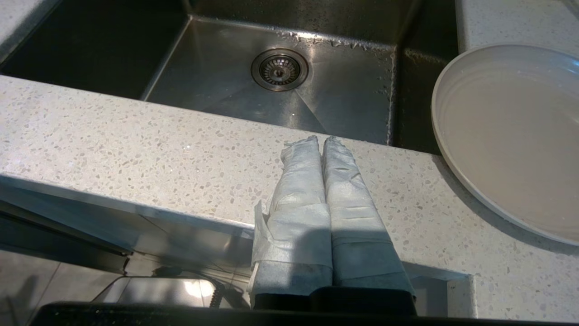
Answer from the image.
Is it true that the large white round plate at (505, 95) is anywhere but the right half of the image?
no
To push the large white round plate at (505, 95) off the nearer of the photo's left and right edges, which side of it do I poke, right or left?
left
